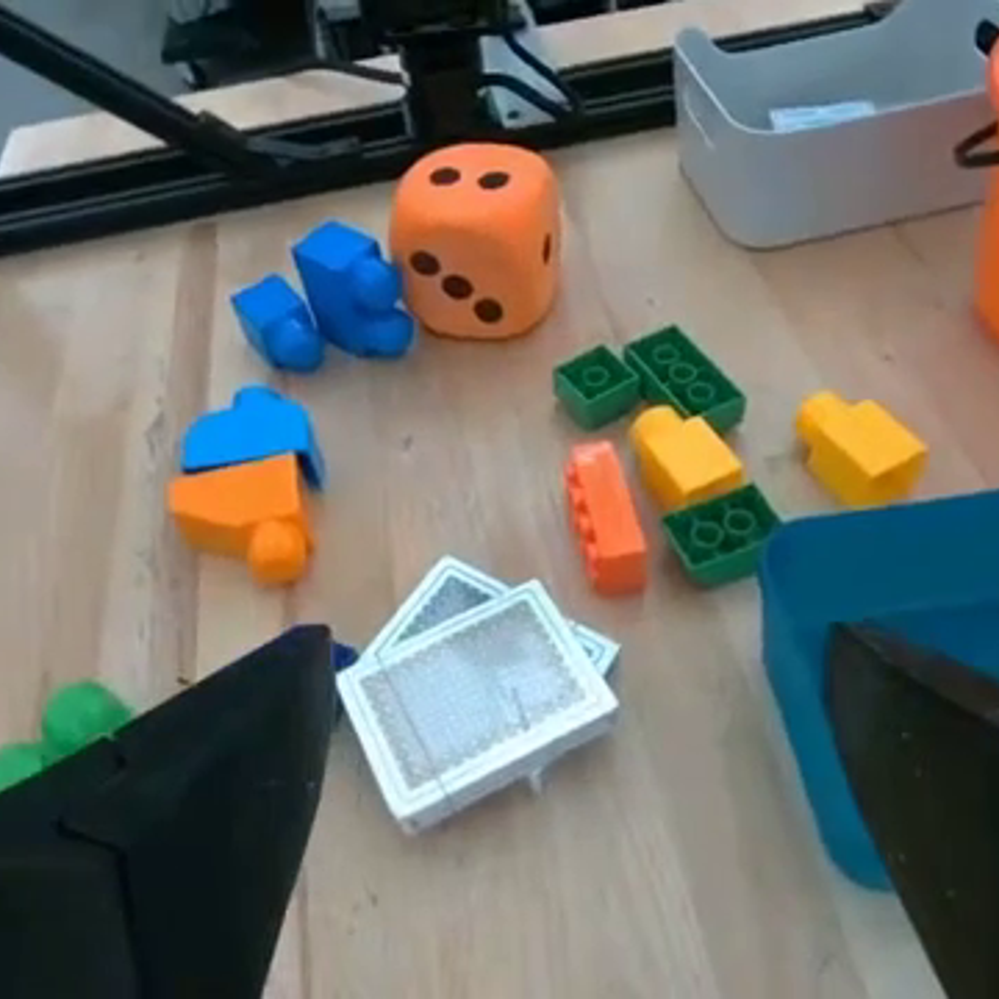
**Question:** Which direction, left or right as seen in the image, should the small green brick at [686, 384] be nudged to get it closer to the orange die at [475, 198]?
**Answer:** left

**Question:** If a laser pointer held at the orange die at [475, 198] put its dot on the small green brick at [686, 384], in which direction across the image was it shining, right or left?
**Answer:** right

